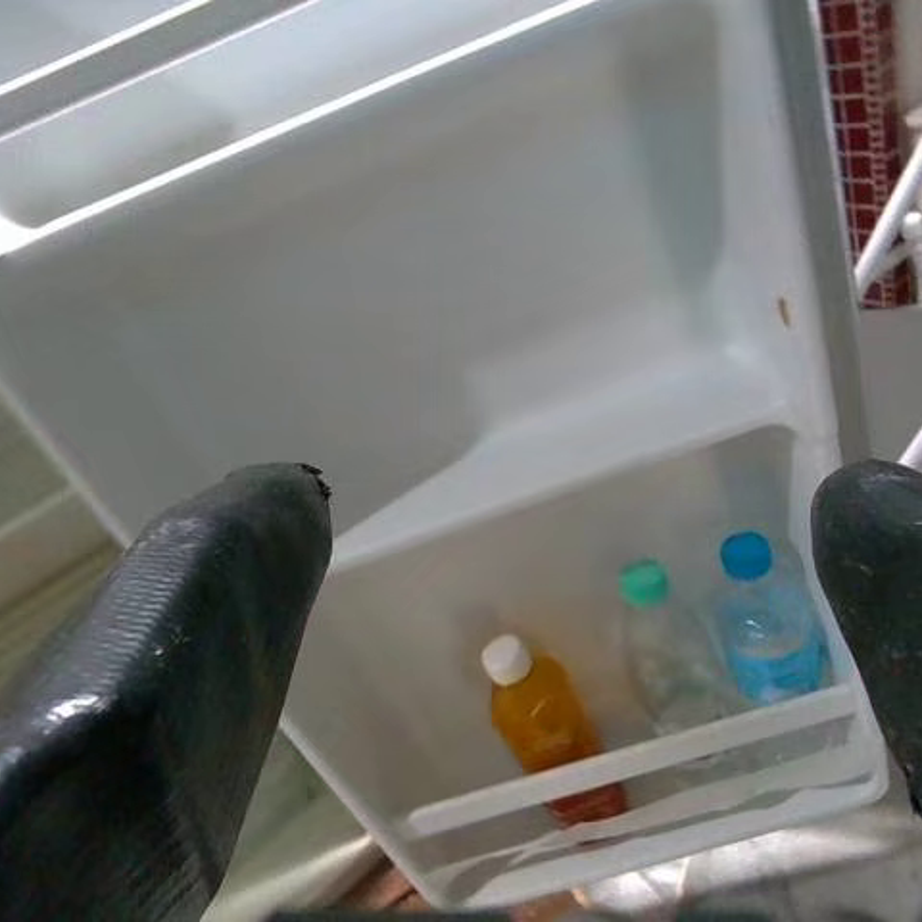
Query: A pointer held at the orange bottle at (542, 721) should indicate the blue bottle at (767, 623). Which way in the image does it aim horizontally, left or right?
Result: right
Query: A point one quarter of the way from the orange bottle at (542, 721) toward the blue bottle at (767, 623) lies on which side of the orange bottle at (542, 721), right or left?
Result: right
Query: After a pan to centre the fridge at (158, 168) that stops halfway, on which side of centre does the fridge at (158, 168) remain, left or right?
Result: left
